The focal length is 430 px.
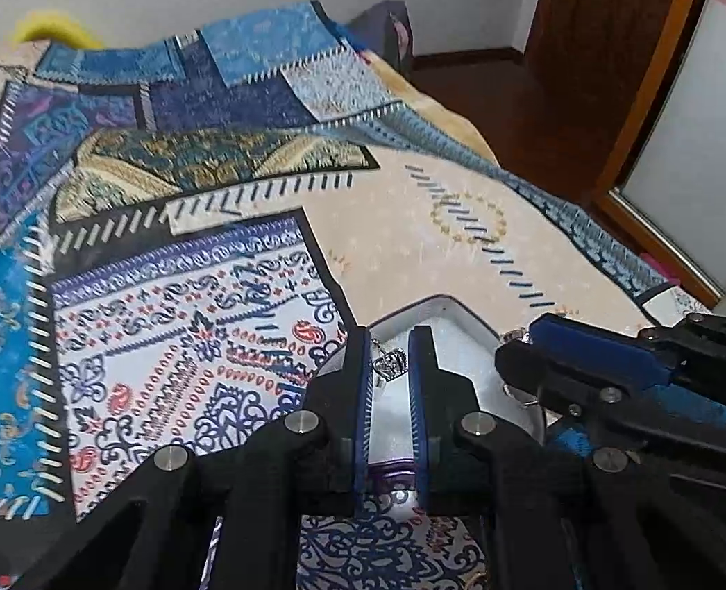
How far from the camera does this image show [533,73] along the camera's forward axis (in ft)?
6.044

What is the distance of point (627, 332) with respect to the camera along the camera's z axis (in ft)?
0.735

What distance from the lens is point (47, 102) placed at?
1.210 ft

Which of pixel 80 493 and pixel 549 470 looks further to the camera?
pixel 80 493

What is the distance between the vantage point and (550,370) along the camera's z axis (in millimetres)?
131

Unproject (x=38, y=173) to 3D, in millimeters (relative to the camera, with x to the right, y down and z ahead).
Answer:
(-304, -97, 299)

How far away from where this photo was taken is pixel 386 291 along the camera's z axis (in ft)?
0.811

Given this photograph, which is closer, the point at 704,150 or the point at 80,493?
the point at 80,493

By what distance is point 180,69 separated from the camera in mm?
566

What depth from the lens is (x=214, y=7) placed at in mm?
1076

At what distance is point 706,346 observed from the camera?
0.393 feet

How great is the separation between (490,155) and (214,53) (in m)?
0.454

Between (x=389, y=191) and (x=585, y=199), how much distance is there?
3.917 ft

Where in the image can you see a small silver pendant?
(391, 363)

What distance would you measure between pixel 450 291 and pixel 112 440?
20.6cm

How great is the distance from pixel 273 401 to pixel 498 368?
10.9 centimetres

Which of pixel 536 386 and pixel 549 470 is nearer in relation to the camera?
pixel 549 470

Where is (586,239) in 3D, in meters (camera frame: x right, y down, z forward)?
(0.170, -0.039, 0.292)
